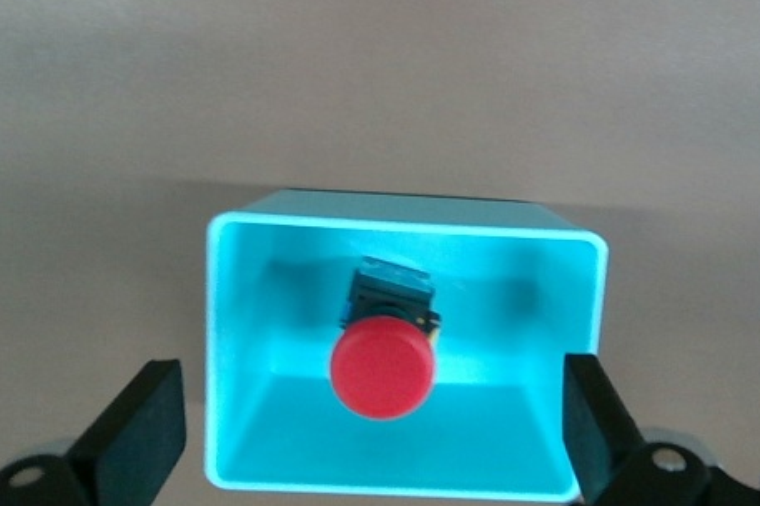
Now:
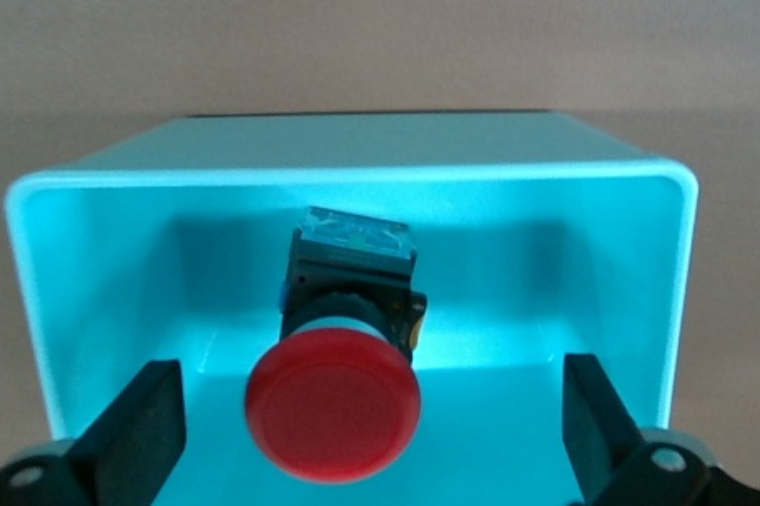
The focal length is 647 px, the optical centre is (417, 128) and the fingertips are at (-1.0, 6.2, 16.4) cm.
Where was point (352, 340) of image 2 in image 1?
[398, 325]
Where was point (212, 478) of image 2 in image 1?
[284, 436]
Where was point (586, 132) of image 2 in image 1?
[549, 214]
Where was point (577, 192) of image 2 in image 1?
[540, 258]
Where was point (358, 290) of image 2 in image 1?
[398, 306]
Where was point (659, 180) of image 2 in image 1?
[583, 244]
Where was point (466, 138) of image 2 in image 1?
[470, 214]
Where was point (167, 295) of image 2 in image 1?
[264, 311]
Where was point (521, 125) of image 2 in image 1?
[505, 209]
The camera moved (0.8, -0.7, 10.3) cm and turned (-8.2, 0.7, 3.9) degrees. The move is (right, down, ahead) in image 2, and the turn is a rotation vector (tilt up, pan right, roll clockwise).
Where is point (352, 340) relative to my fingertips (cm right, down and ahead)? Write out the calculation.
Match in image 1: (398, 325)
Lens distortion: small
Without the rotation = (398, 325) rotated by (8.2, -0.7, -3.9) degrees = (401, 229)
Parallax in y = 229 - 340 = -111 px
Pixels from centre = 229 - 128 = 101 px
Depth = (focal length × move down - pixels from centre × move ahead) / parallax = (647 × (-0.7) - 101 × 10.3) / (-111) = (-452.9 - 1040.3) / (-111) = -1493.2 / (-111) = 13.5 cm
Right of the camera = (x - centre x) × depth / focal length = (352 - 417) × 13.5 / 647 = -1.4 cm
Down from the camera = (y - centre y) × depth / focal length = (340 - 128) × 13.5 / 647 = 4.4 cm
Offset = (right, down, depth) - fingertips = (-1.4, 4.4, 13.5) - (-1.0, 6.2, 16.4) = (-0.4, -1.8, -2.9) cm
Would closing now pinch that exact spot? no
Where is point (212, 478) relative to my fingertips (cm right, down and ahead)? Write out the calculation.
Match in image 1: (284, 436)
Lens distortion: small
Without the rotation = (284, 436) rotated by (8.2, -0.7, -3.9) degrees = (300, 338)
Parallax in y = 338 - 478 = -140 px
Pixels from centre = 338 - 128 = 210 px
Depth = (focal length × move down - pixels from centre × move ahead) / parallax = (647 × (-0.7) - 210 × 10.3) / (-140) = (-452.9 - 2163) / (-140) = -2615.9 / (-140) = 18.7 cm
Right of the camera ≈ -6.0 cm
Down from the camera ≈ 10.3 cm
Offset = (right, down, depth) - fingertips = (-6.0, 10.3, 18.7) - (-1.0, 6.2, 16.4) = (-5.0, 4.1, 2.3) cm
Would closing now pinch that exact spot? no
